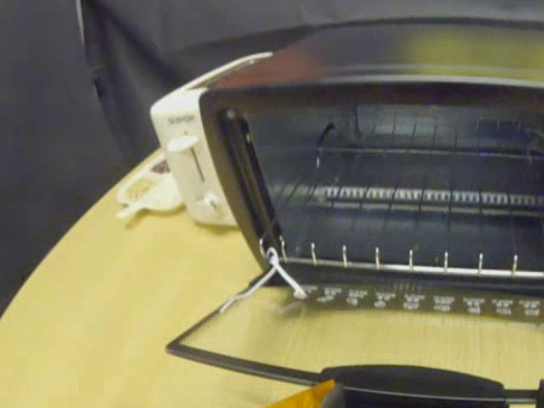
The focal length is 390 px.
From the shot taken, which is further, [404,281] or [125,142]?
[125,142]

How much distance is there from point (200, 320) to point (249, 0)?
23.87 inches

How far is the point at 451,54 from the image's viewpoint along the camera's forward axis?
0.22 m

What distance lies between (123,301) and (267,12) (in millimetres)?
565

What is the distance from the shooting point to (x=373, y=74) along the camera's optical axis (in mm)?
201

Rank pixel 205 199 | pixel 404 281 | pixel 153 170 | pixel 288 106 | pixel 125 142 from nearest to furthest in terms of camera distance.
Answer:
pixel 288 106
pixel 404 281
pixel 205 199
pixel 153 170
pixel 125 142

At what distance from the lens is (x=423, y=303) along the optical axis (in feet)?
0.99

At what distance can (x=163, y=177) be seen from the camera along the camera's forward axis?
0.60 metres

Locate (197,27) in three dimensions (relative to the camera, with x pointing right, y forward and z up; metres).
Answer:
(-0.189, 0.688, 0.389)

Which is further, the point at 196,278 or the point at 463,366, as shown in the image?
the point at 196,278

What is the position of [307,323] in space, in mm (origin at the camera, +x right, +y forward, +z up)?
(26, 323, -117)

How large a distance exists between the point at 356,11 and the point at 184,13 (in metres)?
0.35

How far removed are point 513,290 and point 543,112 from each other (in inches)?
7.64

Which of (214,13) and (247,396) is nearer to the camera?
(247,396)

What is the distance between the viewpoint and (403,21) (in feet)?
1.80

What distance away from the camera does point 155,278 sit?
0.44 m

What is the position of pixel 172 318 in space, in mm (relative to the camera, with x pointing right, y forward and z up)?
(-112, 375, -124)

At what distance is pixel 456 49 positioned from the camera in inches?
9.14

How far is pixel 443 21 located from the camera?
523 millimetres

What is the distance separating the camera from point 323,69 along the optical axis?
0.753 ft

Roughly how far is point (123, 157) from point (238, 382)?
747 mm

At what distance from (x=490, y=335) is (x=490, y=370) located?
3.7cm

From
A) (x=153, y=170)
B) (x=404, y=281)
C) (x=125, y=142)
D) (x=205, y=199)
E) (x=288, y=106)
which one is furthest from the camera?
(x=125, y=142)
